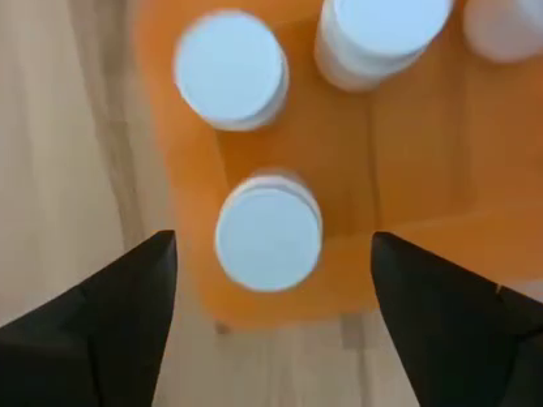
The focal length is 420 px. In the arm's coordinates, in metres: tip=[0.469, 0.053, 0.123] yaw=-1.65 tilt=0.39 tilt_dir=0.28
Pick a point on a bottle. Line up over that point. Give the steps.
Bottle: pixel (269, 226)
Spot straight below the gripper: (281, 234)
Gap right in the image ≈ -0.003 m
Gap up in the image ≈ 0.003 m
Image right, in the arm's axes = (cos(yaw), sin(yaw)) = (cos(-1.65), sin(-1.65)) = (-0.079, -0.997)
Image up, in the arm's axes = (-sin(yaw), cos(yaw)) = (0.997, -0.079)
Move = gap right * image right + gap up * image up = -0.003 * (-0.079, -0.997) + 0.003 * (0.997, -0.079) = (0.003, 0.003) m
Goal = tip + move = (0.469, 0.053) + (0.003, 0.003) = (0.472, 0.056) m
Length of the move = sqrt(0.003^2 + 0.003^2) = 0.004 m
Already lined up (within 0.02 m)? 0.004 < 0.02, so yes
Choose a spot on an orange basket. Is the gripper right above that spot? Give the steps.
Orange basket: pixel (484, 159)
Spot straight below the gripper: (281, 234)
Gap right in the image ≈ 0.094 m
Gap up in the image ≈ 0.029 m
Image right, in the arm's axes = (cos(yaw), sin(yaw)) = (cos(-1.65), sin(-1.65)) = (-0.079, -0.997)
Image up, in the arm's axes = (-sin(yaw), cos(yaw)) = (0.997, -0.079)
Move = gap right * image right + gap up * image up = 0.094 * (-0.079, -0.997) + 0.029 * (0.997, -0.079) = (0.021, -0.096) m
Goal = tip + move = (0.469, 0.053) + (0.021, -0.096) = (0.490, -0.043) m
Length of the move = sqrt(0.021^2 + (-0.096)^2) = 0.098 m
Lined up (within 0.02 m)? 0.098 >= 0.02, so no
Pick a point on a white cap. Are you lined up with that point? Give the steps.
White cap: pixel (229, 68)
Spot straight below the gripper: (281, 234)
Gap right in the image ≈ -0.016 m
Gap up in the image ≈ 0.055 m
Image right, in the arm's axes = (cos(yaw), sin(yaw)) = (cos(-1.65), sin(-1.65)) = (-0.079, -0.997)
Image up, in the arm's axes = (-sin(yaw), cos(yaw)) = (0.997, -0.079)
Move = gap right * image right + gap up * image up = -0.016 * (-0.079, -0.997) + 0.055 * (0.997, -0.079) = (0.056, 0.012) m
Goal = tip + move = (0.469, 0.053) + (0.056, 0.012) = (0.525, 0.065) m
Length of the move = sqrt(0.056^2 + 0.012^2) = 0.057 m
Lined up (within 0.02 m)? 0.057 >= 0.02, so no
